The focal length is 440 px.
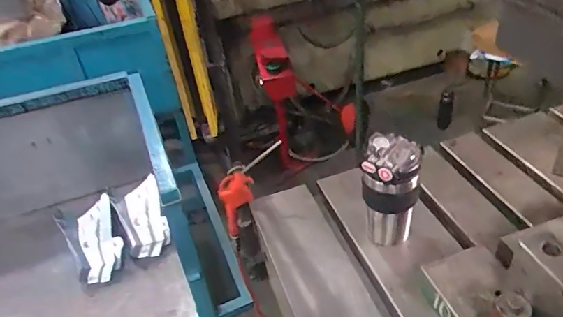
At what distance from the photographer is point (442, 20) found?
2355 mm

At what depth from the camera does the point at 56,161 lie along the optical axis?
129.4 cm

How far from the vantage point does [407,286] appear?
25.97 inches

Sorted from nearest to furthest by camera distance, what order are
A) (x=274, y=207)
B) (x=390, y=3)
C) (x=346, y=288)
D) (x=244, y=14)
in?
(x=346, y=288) < (x=274, y=207) < (x=244, y=14) < (x=390, y=3)

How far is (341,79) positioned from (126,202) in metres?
1.656

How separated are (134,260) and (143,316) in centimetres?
17.9

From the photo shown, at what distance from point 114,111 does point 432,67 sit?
1728 mm

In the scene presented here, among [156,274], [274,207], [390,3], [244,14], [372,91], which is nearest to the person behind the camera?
[274,207]

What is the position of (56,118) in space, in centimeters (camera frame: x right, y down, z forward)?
(-62.2, -11.1, 122.3)

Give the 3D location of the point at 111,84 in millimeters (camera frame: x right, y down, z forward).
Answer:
(-446, -195, 1159)

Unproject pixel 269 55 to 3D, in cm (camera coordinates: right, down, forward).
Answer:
(-4.4, -39.6, 169.7)

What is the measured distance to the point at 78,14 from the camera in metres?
2.167

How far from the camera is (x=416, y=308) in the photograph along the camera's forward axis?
2.079ft

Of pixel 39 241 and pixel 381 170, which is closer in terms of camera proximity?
pixel 381 170

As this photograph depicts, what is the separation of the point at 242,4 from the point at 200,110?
1223mm

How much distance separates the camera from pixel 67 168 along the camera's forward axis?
1.310 meters

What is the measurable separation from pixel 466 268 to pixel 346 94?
5.296 ft

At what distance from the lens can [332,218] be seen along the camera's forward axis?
2.515ft

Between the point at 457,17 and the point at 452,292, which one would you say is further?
the point at 457,17

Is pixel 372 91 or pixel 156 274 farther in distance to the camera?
pixel 372 91

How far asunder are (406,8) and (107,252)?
183.3cm

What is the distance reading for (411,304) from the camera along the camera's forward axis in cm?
63.9

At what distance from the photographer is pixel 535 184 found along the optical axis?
770mm
